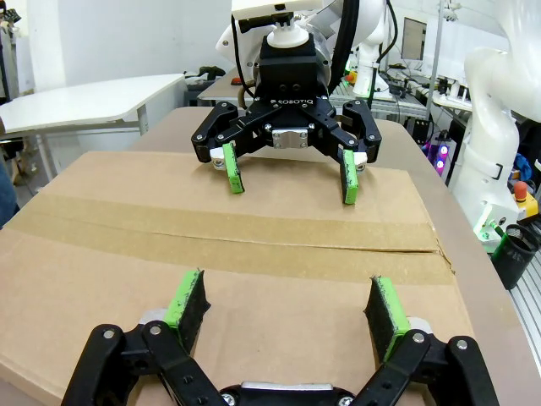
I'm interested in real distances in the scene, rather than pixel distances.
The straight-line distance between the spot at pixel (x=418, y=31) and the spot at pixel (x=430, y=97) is 962 millimeters.
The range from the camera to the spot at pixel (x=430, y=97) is 1399 millimeters.
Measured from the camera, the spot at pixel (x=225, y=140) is 243 millimeters away.
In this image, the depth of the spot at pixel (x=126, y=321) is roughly 132 millimeters.
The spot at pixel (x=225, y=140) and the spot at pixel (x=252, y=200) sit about 56 millimeters from each other.
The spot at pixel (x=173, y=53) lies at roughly 2681 millimeters from the camera.
